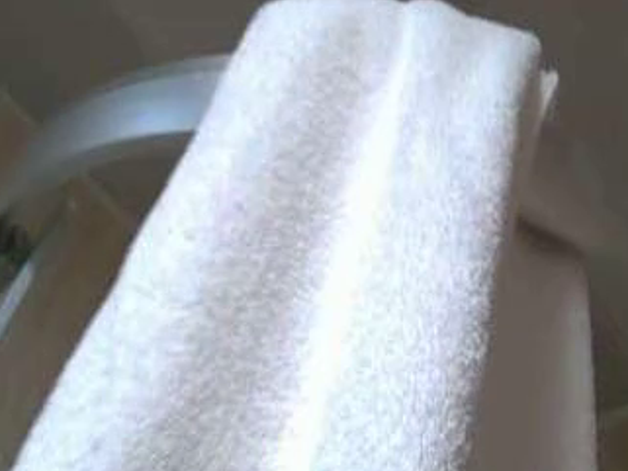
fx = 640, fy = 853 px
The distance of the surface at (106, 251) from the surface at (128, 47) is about 28.8 cm.
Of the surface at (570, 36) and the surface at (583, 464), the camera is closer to the surface at (583, 464).
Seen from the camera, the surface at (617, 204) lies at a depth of 39.4 cm.
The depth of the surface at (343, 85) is 36.8 cm.
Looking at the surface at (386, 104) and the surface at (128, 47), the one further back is the surface at (128, 47).
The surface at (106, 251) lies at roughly 108.9 cm from the camera.
